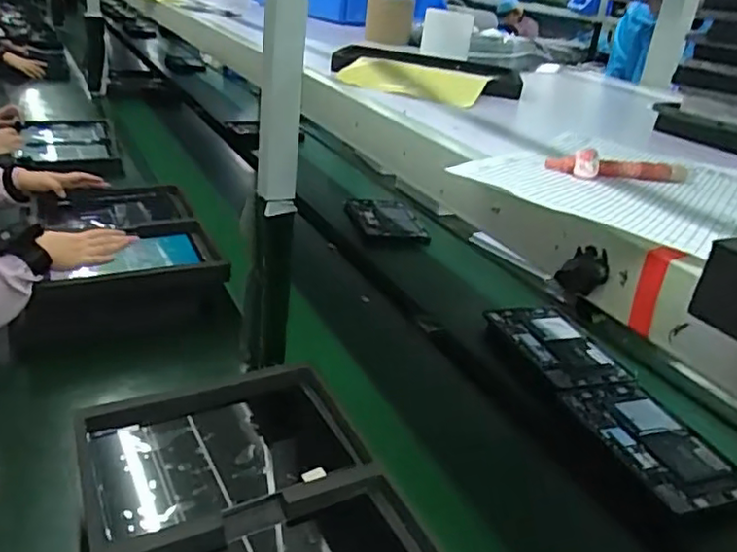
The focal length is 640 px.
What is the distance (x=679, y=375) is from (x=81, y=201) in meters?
1.267

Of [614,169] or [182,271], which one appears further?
[182,271]

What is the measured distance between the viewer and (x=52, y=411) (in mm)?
1024

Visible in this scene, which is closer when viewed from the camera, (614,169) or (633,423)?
(614,169)

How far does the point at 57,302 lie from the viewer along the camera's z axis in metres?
1.018

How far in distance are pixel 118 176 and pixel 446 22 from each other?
1.104 m

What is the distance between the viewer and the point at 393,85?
2.513 ft

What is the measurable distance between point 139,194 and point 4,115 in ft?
3.628

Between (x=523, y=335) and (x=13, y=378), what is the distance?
886 mm

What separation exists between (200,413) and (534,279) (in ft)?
3.123

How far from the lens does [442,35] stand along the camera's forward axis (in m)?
1.168

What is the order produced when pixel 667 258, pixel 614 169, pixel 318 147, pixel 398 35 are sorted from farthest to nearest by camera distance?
pixel 318 147 → pixel 398 35 → pixel 614 169 → pixel 667 258

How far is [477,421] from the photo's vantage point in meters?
1.009

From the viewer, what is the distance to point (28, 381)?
1.033 metres

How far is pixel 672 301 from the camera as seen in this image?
1.173 ft

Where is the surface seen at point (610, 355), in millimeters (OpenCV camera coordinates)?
(455, 149, 1196)

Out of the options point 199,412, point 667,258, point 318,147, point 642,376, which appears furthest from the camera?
point 318,147

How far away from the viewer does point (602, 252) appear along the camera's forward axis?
1.307 feet

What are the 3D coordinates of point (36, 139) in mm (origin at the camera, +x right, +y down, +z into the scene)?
(-1091, -449, 2088)

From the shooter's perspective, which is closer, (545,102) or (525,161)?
(525,161)

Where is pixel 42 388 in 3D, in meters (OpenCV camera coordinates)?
(-0.528, 0.182, 1.029)

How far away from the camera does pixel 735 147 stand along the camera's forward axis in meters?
0.687

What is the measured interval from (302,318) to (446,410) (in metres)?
0.296
